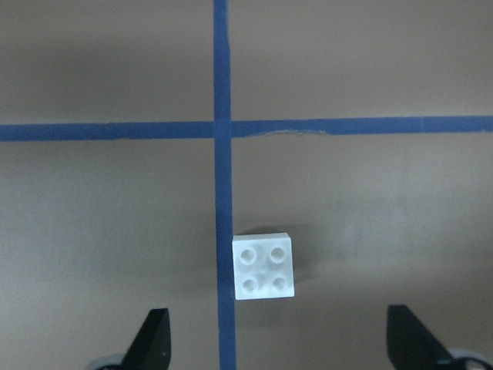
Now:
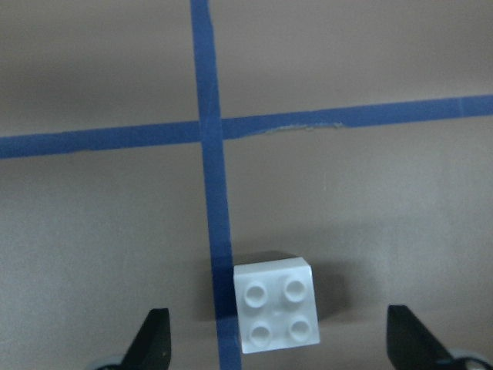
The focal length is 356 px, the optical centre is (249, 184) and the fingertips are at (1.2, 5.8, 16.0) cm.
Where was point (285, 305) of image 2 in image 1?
[269, 265]
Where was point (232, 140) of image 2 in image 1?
[238, 138]
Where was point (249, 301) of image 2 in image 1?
[243, 261]
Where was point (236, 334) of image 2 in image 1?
[232, 285]
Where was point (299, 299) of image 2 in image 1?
[280, 261]
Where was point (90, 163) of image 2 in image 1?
[128, 148]
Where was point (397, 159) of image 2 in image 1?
[367, 162]
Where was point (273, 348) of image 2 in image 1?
[259, 297]
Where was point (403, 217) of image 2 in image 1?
[368, 208]
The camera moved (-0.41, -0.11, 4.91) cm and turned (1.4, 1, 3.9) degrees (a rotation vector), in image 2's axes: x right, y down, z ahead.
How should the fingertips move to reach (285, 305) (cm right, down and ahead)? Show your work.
Match in image 1: (269, 265)
Lens distortion: small
Corrected for the turn = (269, 265) rotated by (-1.4, -1, -3.9) degrees = (269, 273)
Disparity in y = 273 − 305 = -32 px
Pixels from centre = 273 − 184 = 89 px
Depth = (focal length × move down − pixels from centre × move ahead) ÷ disparity = (356 × (-0.11) − 89 × 4.91) ÷ (-32) = (-39.16 − 436.99) ÷ (-32) = -476.15 ÷ (-32) = 14.9 cm
Right of the camera = (x − centre x) × depth ÷ focal length = (285 − 249) × 14.9 ÷ 356 = 1.5 cm
Down from the camera = (y − centre y) × depth ÷ focal length = (305 − 184) × 14.9 ÷ 356 = 5.1 cm
From the fingertips = (right, down, depth) − fingertips = (1.5, 5.1, 14.9) − (1.2, 5.8, 16.0) = (0.3, -0.7, -1.1) cm
Is that point where the fingertips would close? yes
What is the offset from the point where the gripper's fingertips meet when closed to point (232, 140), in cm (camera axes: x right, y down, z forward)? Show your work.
Match in image 1: (238, 138)
Lens distortion: small
Corrected for the turn = (238, 138) rotated by (-1.4, -1, -3.9) degrees = (229, 148)
Disparity in y = 148 − 140 = 8 px, too small to triangulate
Depth ≈ 17.3 cm
Right of the camera = (x − centre x) × depth ÷ focal length = (232 − 249) × 17.3 ÷ 356 = -0.8 cm
Down from the camera = (y − centre y) × depth ÷ focal length = (140 − 184) × 17.3 ÷ 356 = -2.1 cm
From the fingertips = (right, down, depth) − fingertips = (-0.8, -2.1, 17.3) − (1.2, 5.8, 16.0) = (-2.0, -7.9, 1.3) cm
Is that point where the fingertips would close? no
